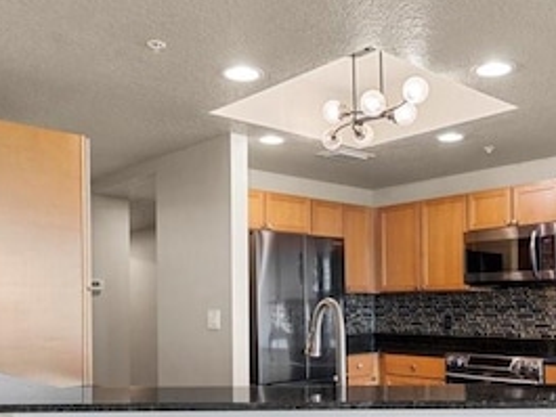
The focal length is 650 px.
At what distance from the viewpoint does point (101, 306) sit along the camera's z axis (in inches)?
226

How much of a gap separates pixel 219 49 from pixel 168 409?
1.57 m

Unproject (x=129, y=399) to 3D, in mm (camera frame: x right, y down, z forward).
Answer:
(-354, 461, 1542)

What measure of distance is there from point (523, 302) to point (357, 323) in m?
1.54

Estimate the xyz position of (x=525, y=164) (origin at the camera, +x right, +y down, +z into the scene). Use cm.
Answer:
(179, -31, 464)

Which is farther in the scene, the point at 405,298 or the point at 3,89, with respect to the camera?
the point at 405,298

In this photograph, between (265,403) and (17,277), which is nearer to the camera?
(265,403)

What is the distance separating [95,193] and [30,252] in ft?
9.27

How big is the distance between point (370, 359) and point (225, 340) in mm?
1841

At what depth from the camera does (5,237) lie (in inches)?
107

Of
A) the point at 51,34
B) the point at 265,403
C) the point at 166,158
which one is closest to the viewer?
the point at 265,403

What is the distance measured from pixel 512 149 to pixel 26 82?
2918 millimetres

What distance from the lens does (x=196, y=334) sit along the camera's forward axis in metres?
3.95

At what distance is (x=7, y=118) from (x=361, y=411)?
2774mm

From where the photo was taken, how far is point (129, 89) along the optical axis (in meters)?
3.08

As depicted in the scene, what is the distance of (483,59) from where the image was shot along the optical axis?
2.68m

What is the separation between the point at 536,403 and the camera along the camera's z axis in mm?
1418

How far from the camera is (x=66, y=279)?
2832 mm

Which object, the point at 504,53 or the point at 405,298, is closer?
the point at 504,53

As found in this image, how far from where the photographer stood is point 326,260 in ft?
14.6

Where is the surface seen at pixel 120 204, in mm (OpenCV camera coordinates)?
(-1361, -6, 5889)

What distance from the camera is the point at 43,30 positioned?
2466 mm

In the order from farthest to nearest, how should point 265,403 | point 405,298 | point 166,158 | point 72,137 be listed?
point 405,298, point 166,158, point 72,137, point 265,403
